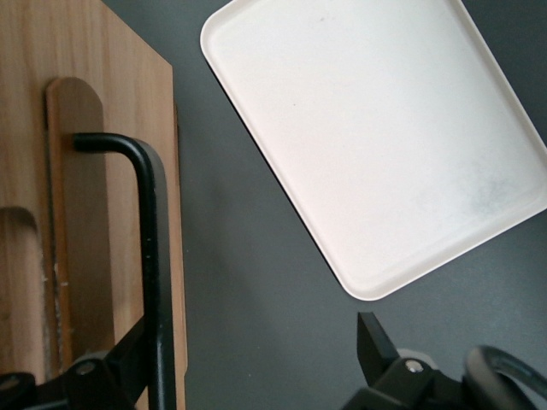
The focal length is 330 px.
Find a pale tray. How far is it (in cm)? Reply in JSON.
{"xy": [375, 128], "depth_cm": 37.7}
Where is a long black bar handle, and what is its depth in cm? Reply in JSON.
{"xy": [153, 256], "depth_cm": 12.3}
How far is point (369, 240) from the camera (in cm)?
38.7
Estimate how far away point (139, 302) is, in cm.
18.3
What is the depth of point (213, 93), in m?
0.388
